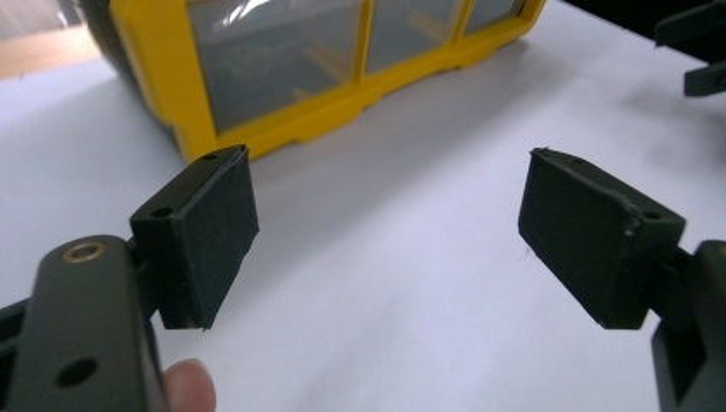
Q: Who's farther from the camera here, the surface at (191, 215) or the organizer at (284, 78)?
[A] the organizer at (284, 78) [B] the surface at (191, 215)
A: A
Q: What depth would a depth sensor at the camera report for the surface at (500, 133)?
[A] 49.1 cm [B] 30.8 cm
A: B
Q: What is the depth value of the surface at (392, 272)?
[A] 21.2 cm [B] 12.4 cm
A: A
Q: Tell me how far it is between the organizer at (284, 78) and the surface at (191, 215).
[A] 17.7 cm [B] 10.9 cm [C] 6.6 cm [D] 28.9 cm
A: A
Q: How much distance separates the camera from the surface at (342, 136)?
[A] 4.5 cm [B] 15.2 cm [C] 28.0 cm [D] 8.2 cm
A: C
